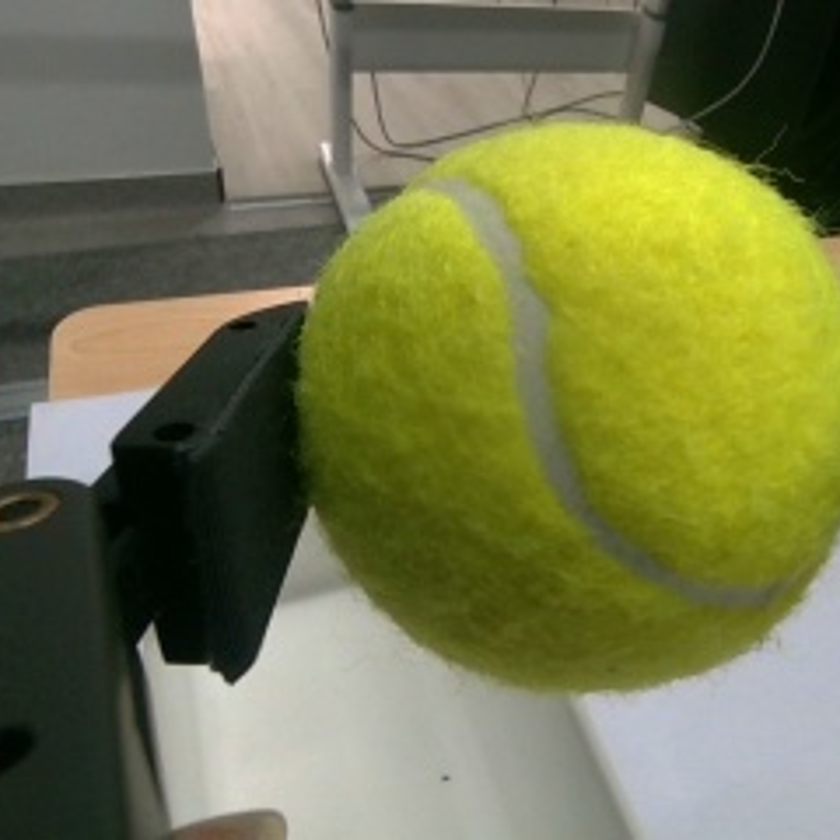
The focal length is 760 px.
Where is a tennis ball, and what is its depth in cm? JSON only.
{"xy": [586, 393], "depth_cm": 5.9}
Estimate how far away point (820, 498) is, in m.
0.07
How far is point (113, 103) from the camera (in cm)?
153.5
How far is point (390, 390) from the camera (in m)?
0.06
